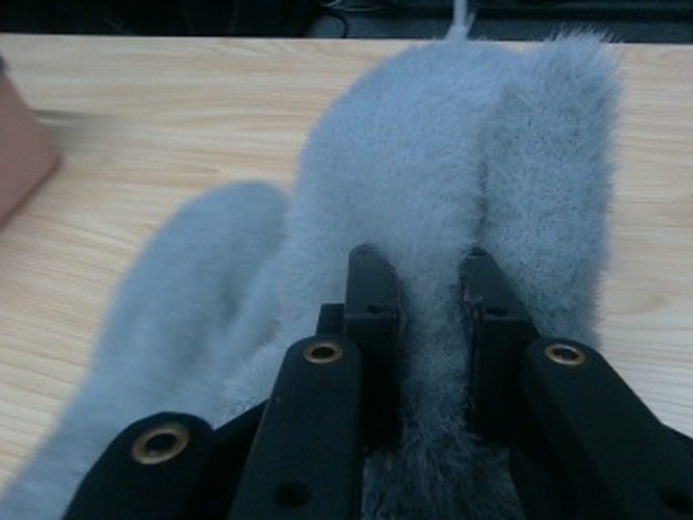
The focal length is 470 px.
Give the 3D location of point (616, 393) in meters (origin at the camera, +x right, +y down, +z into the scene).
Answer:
(0.035, 0.017, 0.059)

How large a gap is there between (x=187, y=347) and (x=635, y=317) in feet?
0.724

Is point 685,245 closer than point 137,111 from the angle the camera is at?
Yes

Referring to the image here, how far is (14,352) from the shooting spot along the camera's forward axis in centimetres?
27.2

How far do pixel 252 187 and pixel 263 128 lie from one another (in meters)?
0.079

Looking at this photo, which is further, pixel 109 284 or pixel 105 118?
pixel 105 118

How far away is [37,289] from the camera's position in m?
0.299

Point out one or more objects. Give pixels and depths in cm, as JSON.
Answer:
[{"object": "fuzzy mitten", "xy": [453, 163], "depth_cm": 11.5}]

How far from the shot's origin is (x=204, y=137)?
1.228ft

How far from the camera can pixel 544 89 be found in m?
0.122

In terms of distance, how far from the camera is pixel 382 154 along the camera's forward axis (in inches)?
4.94

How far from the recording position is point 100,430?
0.212 meters

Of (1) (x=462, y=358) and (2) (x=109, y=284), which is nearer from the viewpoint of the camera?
(1) (x=462, y=358)

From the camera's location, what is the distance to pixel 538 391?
0.064m

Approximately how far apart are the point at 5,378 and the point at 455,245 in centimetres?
27.1

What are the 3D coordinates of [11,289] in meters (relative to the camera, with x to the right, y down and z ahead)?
(-0.208, 0.018, 0.302)

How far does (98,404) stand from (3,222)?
0.197 metres

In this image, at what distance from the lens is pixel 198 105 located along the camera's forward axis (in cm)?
40.4
